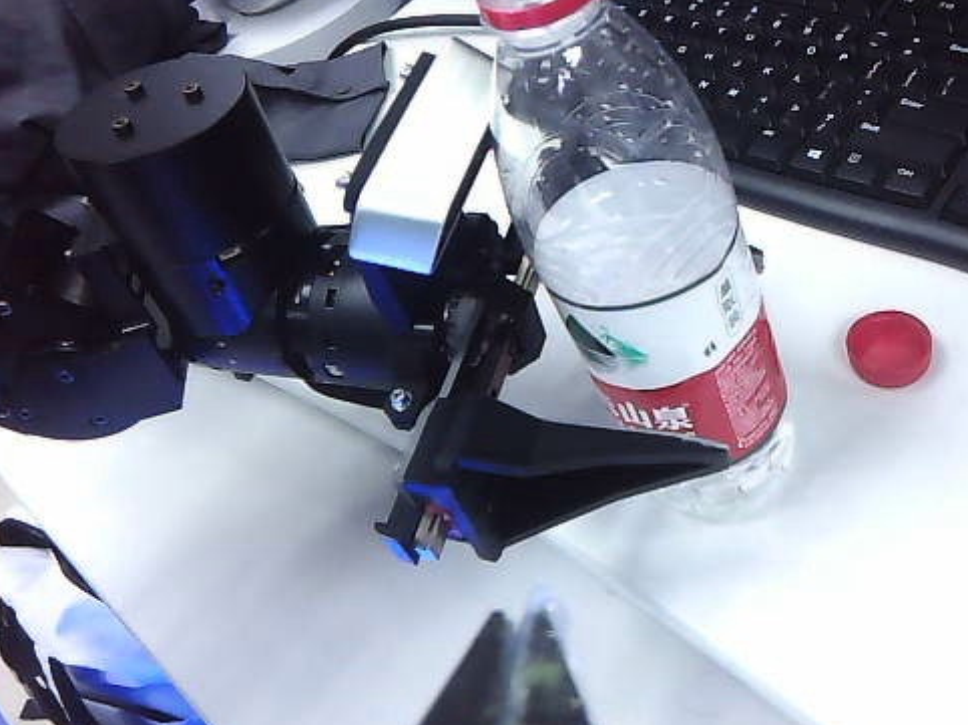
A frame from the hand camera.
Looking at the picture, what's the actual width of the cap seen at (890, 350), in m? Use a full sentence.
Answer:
The width across the cap seen at (890, 350) works out to 0.033 metres.
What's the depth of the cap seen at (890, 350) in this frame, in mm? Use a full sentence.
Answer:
The cap seen at (890, 350) sits 364 millimetres from the camera.
